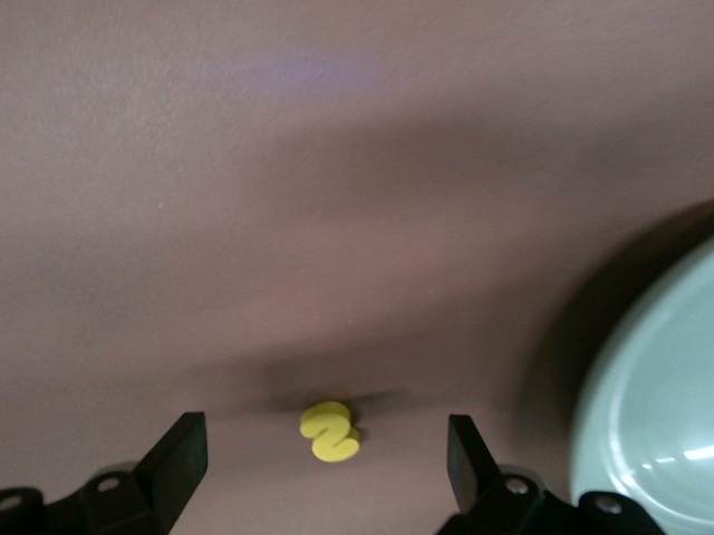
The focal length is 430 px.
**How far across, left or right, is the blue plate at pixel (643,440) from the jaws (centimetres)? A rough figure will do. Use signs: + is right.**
+13

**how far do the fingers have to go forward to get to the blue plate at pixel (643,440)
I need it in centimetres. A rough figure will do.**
1

